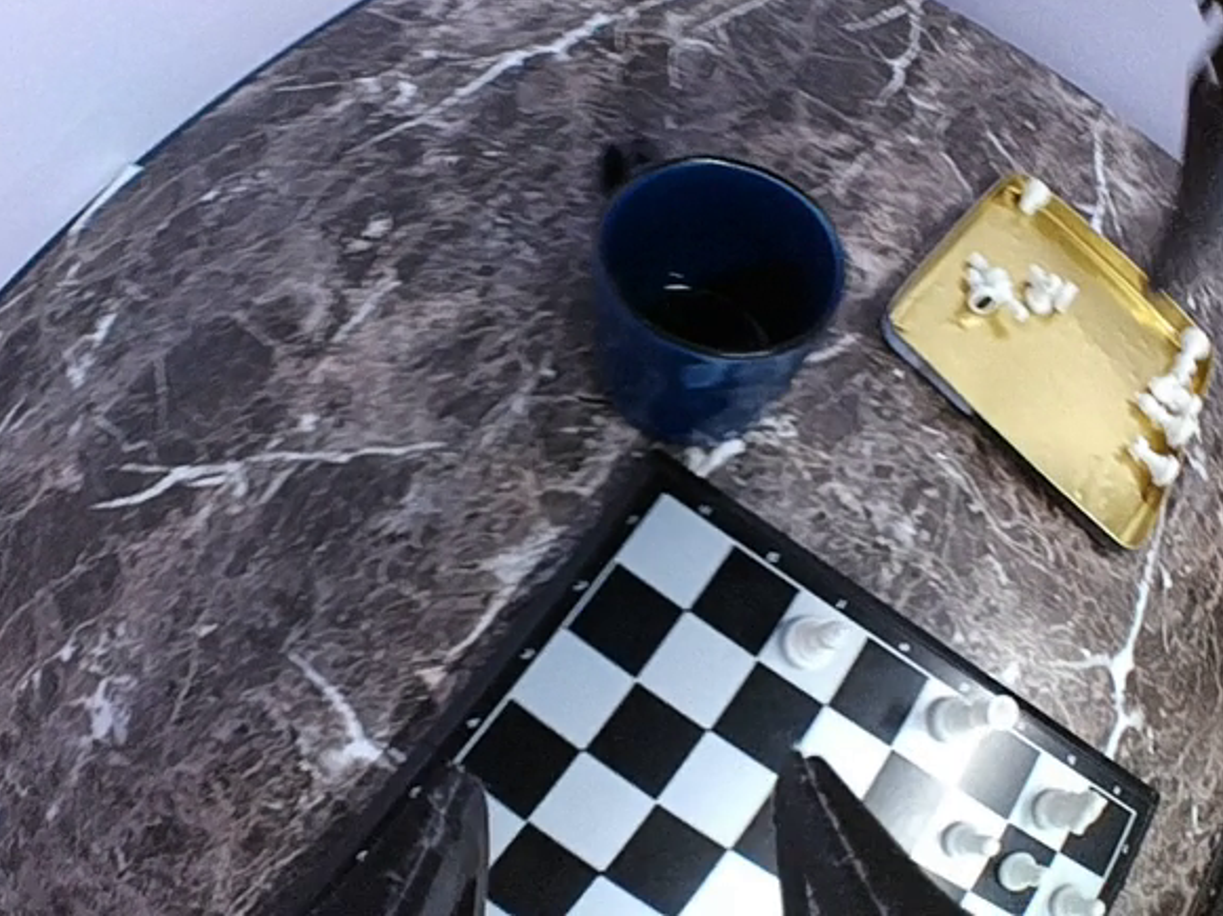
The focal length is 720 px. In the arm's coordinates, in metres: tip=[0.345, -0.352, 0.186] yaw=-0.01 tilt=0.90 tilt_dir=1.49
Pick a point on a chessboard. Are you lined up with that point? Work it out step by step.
Chessboard: pixel (626, 738)
Spot straight below the gripper: (595, 774)
Error right in the image ≈ 0.011 m
Error up in the image ≈ 0.013 m
Image right, in the arm's axes = (cos(yaw), sin(yaw)) = (cos(-0.01), sin(-0.01)) = (1.000, -0.010)
Image up, in the arm's axes = (-sin(yaw), cos(yaw)) = (0.010, 1.000)
Move = error right × image right + error up × image up = 0.011 × (1.000, -0.010) + 0.013 × (0.010, 1.000) = (0.011, 0.013) m
New position = tip + move = (0.345, -0.352) + (0.011, 0.013) = (0.356, -0.339) m
Distance to move = √(0.011² + 0.013²) = 0.017 m
Lined up (within 0.02 m)? 0.017 < 0.02, so yes
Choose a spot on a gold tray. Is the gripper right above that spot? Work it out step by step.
Gold tray: pixel (1051, 380)
Spot straight below the gripper: (595, 774)
Error right in the image ≈ 0.233 m
Error up in the image ≈ 0.168 m
Image right, in the arm's axes = (cos(yaw), sin(yaw)) = (cos(-0.01), sin(-0.01)) = (1.000, -0.010)
Image up, in the arm's axes = (-sin(yaw), cos(yaw)) = (0.010, 1.000)
Move = error right × image right + error up × image up = 0.233 × (1.000, -0.010) + 0.168 × (0.010, 1.000) = (0.235, 0.166) m
New position = tip + move = (0.345, -0.352) + (0.235, 0.166) = (0.580, -0.186) m
Distance to move = √(0.235² + 0.166²) = 0.288 m
Lined up (within 0.02 m)? 0.288 ≥ 0.02, so no
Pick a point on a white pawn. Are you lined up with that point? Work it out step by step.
White pawn: pixel (954, 717)
Spot straight below the gripper: (595, 774)
Error right in the image ≈ 0.138 m
Error up in the image ≈ 0.010 m
Image right, in the arm's axes = (cos(yaw), sin(yaw)) = (cos(-0.01), sin(-0.01)) = (1.000, -0.010)
Image up, in the arm's axes = (-sin(yaw), cos(yaw)) = (0.010, 1.000)
Move = error right × image right + error up × image up = 0.138 × (1.000, -0.010) + 0.010 × (0.010, 1.000) = (0.138, 0.009) m
New position = tip + move = (0.345, -0.352) + (0.138, 0.009) = (0.483, -0.343) m
Distance to move = √(0.138² + 0.009²) = 0.138 m
Lined up (within 0.02 m)? 0.138 ≥ 0.02, so no
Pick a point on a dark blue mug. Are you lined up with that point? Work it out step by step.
Dark blue mug: pixel (720, 262)
Spot straight below the gripper: (595, 774)
Error right in the image ≈ 0.053 m
Error up in the image ≈ 0.202 m
Image right, in the arm's axes = (cos(yaw), sin(yaw)) = (cos(-0.01), sin(-0.01)) = (1.000, -0.010)
Image up, in the arm's axes = (-sin(yaw), cos(yaw)) = (0.010, 1.000)
Move = error right × image right + error up × image up = 0.053 × (1.000, -0.010) + 0.202 × (0.010, 1.000) = (0.055, 0.201) m
New position = tip + move = (0.345, -0.352) + (0.055, 0.201) = (0.400, -0.151) m
Distance to move = √(0.055² + 0.201²) = 0.208 m
Lined up (within 0.02 m)? 0.208 ≥ 0.02, so no
